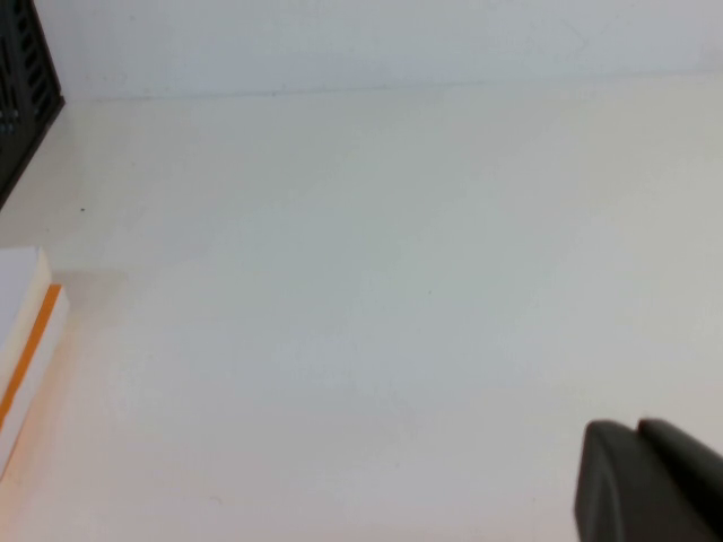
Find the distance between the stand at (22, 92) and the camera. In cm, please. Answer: 49.8 cm.
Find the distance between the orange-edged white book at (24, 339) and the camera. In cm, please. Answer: 31.2 cm.
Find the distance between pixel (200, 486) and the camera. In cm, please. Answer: 28.5 cm.
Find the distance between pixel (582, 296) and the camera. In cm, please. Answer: 36.8 cm.
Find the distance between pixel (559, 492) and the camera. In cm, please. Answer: 27.9 cm.
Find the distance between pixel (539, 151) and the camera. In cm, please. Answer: 48.6 cm.
